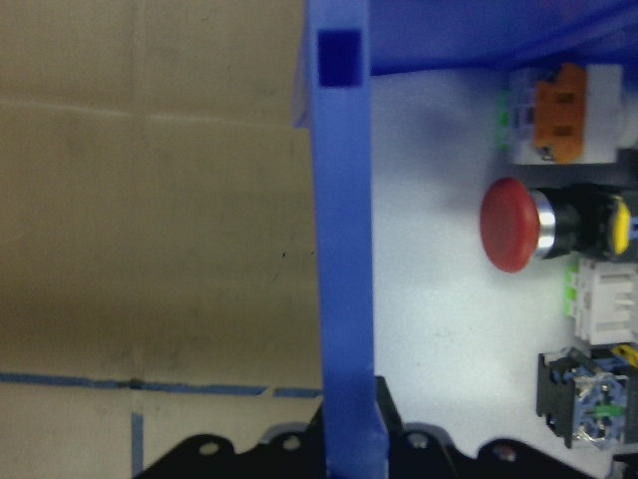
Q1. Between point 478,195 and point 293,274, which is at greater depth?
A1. point 293,274

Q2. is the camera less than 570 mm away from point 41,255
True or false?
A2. True

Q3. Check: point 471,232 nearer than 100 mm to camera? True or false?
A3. False

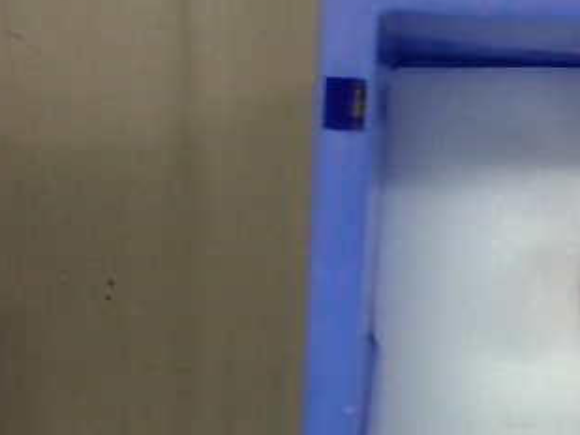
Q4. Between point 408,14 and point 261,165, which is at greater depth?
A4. point 261,165

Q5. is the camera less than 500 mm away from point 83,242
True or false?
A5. True

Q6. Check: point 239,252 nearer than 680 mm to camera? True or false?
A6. True

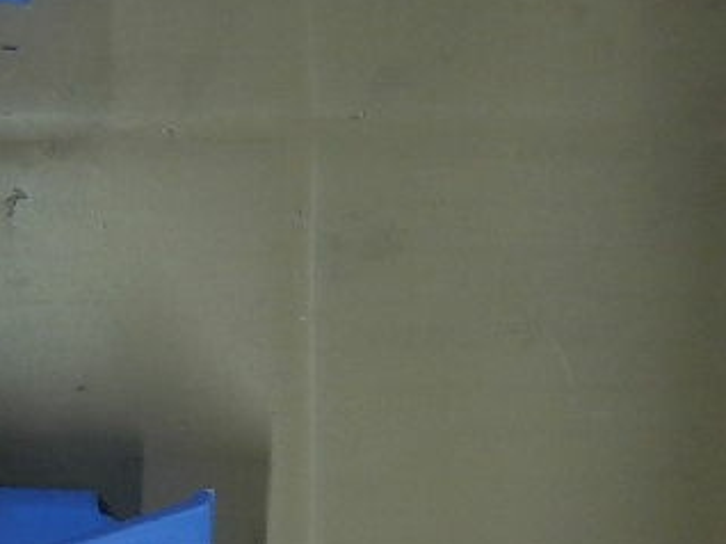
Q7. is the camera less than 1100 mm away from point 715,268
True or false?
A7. True

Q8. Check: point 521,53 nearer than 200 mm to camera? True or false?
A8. False

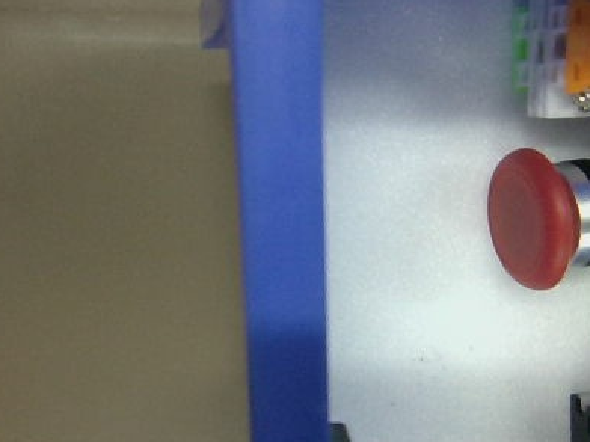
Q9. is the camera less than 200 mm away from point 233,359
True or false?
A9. False

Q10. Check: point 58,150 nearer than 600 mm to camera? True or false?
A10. True

